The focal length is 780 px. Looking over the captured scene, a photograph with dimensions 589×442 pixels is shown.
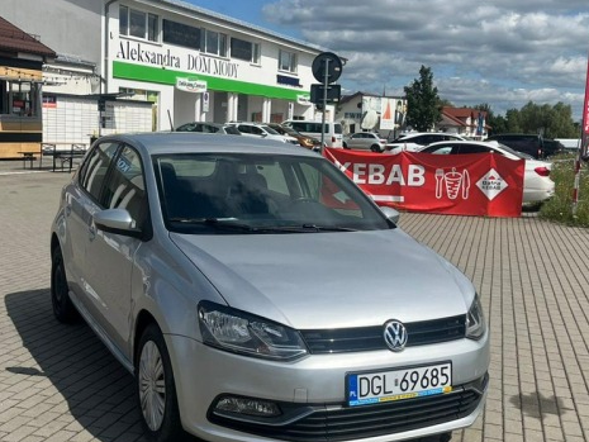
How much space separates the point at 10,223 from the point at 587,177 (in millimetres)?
17133

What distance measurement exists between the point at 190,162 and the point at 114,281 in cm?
90

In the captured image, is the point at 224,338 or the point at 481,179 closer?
the point at 224,338

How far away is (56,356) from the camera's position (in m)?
5.71

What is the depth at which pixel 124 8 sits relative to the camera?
114 feet

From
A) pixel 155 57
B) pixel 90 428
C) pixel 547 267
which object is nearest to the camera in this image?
pixel 90 428

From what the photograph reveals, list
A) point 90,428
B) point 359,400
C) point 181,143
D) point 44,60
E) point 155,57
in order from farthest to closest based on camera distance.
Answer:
1. point 155,57
2. point 44,60
3. point 181,143
4. point 90,428
5. point 359,400

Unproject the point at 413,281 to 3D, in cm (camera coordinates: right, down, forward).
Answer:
(62, 31, 401)

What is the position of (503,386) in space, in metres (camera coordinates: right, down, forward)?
(1.45, 1.15, 5.37)

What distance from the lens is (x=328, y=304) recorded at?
11.9 ft

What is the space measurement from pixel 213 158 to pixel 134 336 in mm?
1355

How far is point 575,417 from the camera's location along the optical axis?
4885 mm

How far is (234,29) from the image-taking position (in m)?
44.2

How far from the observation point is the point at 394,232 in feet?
16.5

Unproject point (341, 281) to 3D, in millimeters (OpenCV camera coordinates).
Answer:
(234, 304, 3875)

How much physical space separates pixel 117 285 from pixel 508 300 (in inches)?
189

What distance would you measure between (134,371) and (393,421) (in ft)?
4.93

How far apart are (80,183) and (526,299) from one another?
4761 millimetres

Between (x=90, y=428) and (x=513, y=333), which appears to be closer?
(x=90, y=428)

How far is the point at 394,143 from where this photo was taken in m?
34.2

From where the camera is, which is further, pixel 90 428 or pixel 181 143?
pixel 181 143

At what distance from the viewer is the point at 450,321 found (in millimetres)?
3844

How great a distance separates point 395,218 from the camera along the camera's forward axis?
17.7 ft
